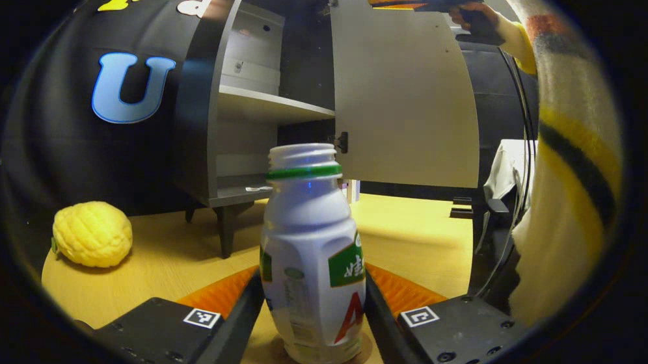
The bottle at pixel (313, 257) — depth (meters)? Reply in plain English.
From the lens, the bottle at pixel (313, 257) is about 0.083m away.
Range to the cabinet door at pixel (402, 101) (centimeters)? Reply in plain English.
From the viewpoint of this photo, the cabinet door at pixel (402, 101) is 42.9cm away.
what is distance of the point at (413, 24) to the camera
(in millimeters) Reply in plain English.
In camera coordinates, the point at (413, 24) has a depth of 347mm.
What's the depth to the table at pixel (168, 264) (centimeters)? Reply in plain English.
Seen from the camera, the table at pixel (168, 264) lies at a depth of 27.7cm.
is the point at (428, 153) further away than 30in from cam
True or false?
false
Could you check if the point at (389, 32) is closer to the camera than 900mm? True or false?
true
